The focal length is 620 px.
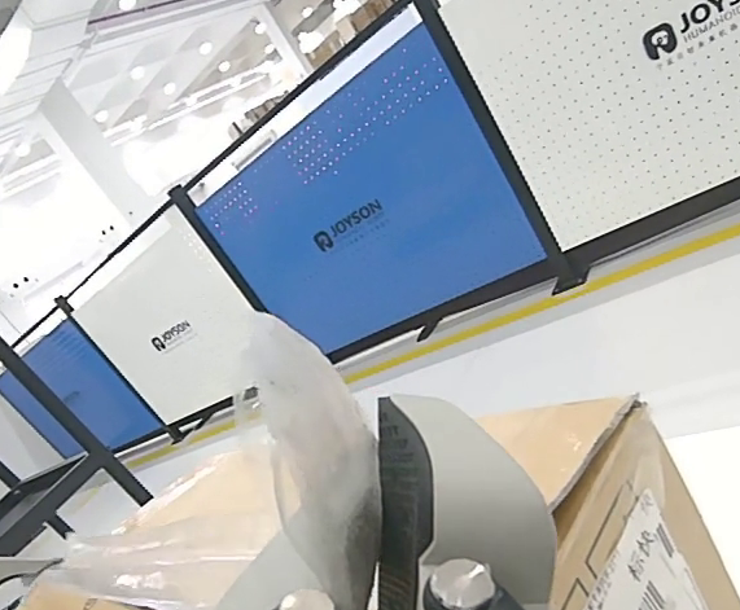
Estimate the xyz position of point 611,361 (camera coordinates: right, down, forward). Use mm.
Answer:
(669, 180, 1762)

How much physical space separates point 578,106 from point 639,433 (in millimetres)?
2200

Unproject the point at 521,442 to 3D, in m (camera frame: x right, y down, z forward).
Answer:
(0.049, 0.049, 0.207)

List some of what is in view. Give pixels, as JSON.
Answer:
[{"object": "tape", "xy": [112, 551]}]

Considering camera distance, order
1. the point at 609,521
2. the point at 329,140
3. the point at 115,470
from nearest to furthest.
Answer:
the point at 609,521 → the point at 115,470 → the point at 329,140

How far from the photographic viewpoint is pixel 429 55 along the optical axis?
2317mm

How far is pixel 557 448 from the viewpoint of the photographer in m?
0.191

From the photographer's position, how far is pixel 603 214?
2.319 metres

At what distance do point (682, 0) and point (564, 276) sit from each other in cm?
99.2

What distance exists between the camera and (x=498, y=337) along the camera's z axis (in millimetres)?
2415

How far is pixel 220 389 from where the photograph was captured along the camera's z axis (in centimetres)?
337.9

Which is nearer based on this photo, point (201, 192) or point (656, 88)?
point (656, 88)

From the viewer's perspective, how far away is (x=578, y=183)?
2311 millimetres

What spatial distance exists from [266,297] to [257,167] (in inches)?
24.19

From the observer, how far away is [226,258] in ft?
9.916

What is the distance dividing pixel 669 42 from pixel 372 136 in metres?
1.071

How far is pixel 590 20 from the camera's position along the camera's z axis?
2057 millimetres

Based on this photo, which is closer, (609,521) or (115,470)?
(609,521)
